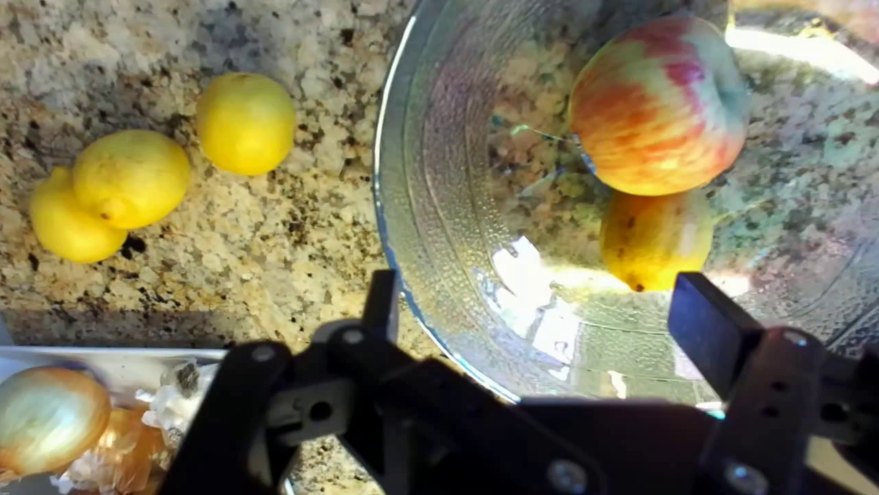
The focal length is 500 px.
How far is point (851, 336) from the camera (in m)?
0.296
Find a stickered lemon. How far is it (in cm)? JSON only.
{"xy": [74, 234], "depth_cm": 34.3}
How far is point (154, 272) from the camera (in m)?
0.418
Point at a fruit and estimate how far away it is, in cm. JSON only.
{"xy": [657, 107], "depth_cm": 21.0}
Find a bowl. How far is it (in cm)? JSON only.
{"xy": [492, 196], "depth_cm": 33.5}
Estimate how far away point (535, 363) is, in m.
0.300
